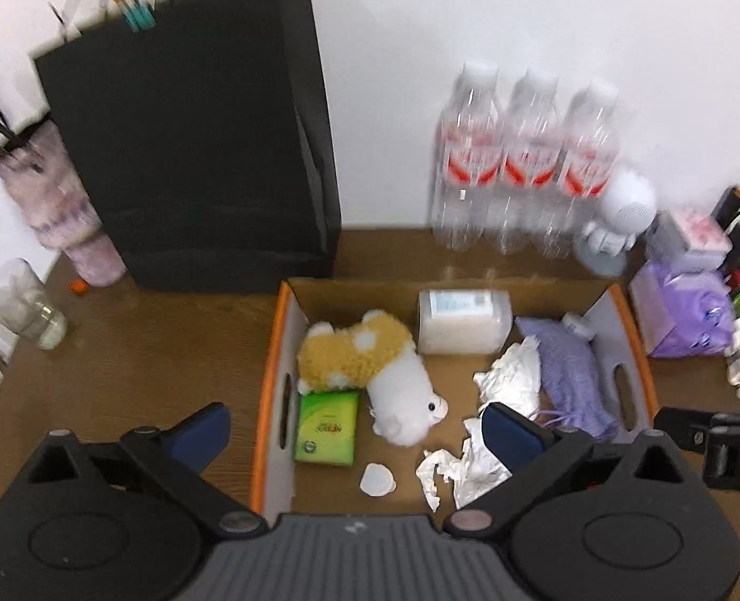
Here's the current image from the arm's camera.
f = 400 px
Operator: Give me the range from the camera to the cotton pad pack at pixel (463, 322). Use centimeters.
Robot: 33.2cm
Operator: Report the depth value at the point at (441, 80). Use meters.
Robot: 0.339m
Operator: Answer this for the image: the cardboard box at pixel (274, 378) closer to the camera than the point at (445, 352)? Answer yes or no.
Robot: yes
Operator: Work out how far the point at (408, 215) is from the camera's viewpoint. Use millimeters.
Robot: 484mm
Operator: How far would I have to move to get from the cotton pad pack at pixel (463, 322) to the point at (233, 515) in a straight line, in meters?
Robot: 0.293m
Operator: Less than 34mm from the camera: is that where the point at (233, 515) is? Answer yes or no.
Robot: no
